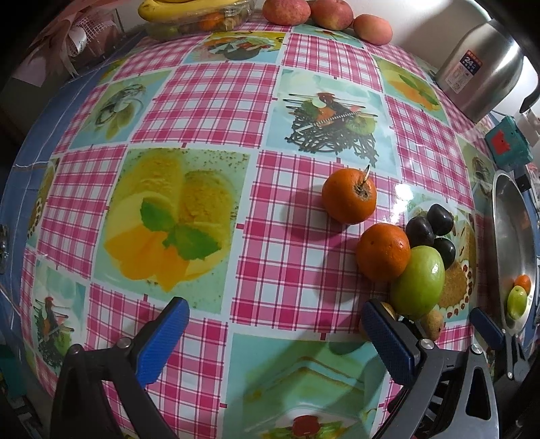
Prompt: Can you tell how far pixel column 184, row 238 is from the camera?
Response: ~127 millimeters.

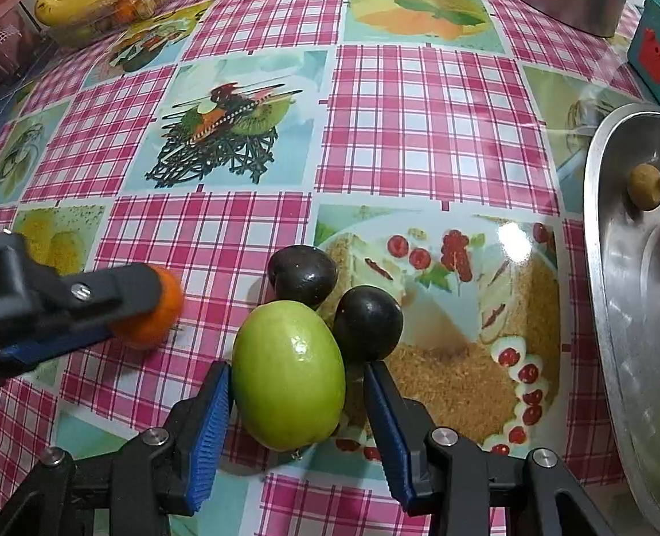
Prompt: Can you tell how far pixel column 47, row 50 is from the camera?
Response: ~331 millimeters.

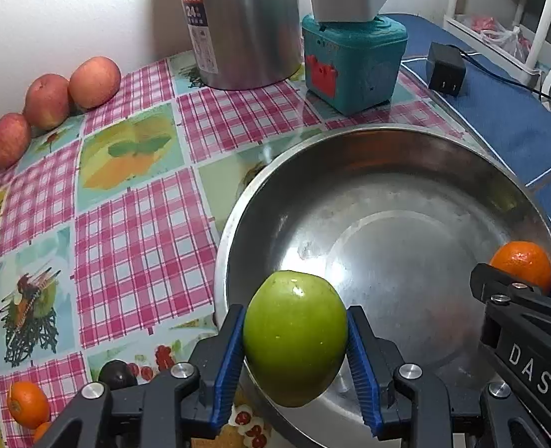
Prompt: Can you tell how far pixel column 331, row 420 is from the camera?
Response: ~134 millimeters.

